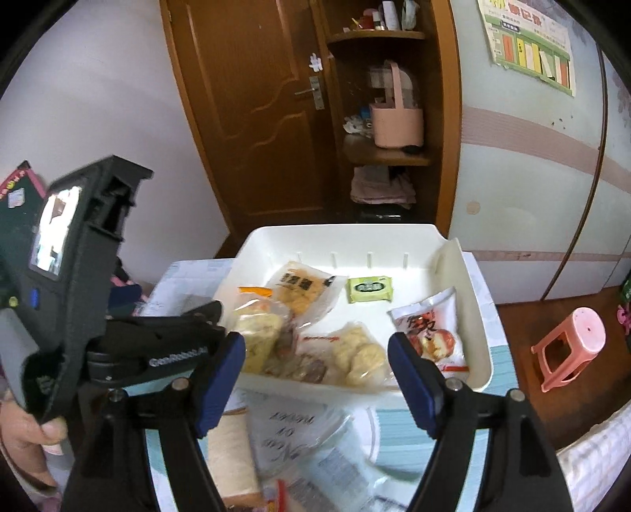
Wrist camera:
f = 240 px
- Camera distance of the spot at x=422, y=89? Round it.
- 22 in
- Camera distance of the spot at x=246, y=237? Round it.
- 68 in
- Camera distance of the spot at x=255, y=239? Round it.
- 15 in
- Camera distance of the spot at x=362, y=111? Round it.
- 39 in
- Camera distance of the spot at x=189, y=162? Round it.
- 48 in
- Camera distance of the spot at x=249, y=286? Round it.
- 14 in
